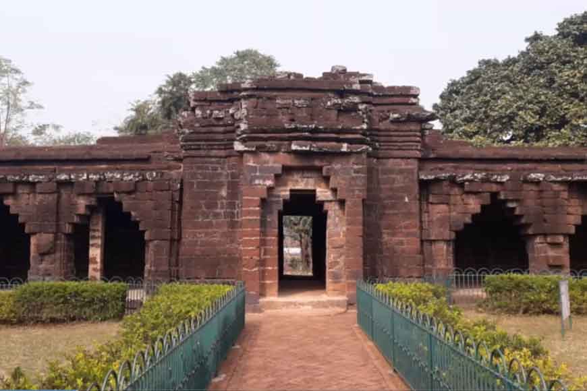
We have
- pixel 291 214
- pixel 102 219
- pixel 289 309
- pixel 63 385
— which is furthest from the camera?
pixel 291 214

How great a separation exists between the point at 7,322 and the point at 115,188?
3.85 metres

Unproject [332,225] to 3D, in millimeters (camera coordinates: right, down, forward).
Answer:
(907, 690, 12445)

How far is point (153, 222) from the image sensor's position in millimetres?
13125

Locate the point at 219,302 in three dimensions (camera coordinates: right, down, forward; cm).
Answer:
(-100, 145, 734)

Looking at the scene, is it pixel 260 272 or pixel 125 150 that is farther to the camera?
pixel 125 150

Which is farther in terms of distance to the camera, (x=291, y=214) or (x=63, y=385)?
(x=291, y=214)

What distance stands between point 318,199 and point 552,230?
19.7 feet

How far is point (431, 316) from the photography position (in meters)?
6.00

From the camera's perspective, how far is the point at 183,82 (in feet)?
109

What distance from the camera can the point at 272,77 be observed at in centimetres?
1322

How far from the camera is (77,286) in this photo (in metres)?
11.4

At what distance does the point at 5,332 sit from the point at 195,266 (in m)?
4.02

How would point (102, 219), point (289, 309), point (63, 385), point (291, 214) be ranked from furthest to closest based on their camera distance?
point (291, 214), point (102, 219), point (289, 309), point (63, 385)

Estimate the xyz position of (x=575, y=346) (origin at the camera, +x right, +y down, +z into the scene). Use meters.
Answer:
(4.57, 2.46, 8.78)

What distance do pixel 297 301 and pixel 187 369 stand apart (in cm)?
685

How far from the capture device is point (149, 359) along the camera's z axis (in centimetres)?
401

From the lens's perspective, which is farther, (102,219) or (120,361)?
(102,219)

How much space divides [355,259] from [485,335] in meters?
6.25

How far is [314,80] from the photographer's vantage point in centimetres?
1262

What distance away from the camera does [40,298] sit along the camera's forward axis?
1126cm

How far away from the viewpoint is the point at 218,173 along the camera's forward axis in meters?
12.9

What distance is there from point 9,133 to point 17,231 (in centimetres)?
2752
